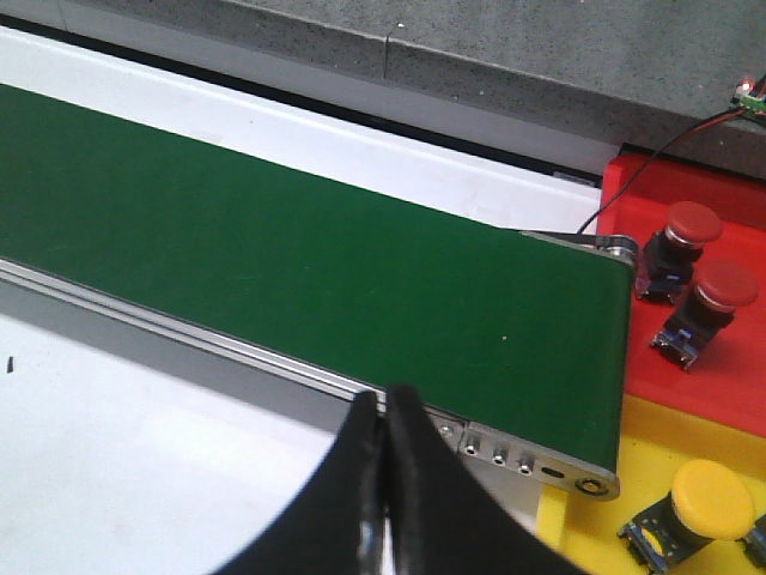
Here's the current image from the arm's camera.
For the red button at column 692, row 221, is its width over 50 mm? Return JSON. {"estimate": false}
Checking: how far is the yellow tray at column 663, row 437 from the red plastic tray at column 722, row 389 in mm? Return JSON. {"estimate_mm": 71}
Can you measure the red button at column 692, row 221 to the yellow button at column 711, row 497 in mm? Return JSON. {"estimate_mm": 202}
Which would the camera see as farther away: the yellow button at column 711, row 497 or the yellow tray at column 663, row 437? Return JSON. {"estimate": "yellow tray"}
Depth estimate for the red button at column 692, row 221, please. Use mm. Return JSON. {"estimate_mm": 413}
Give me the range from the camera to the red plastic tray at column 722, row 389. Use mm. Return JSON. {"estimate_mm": 412}
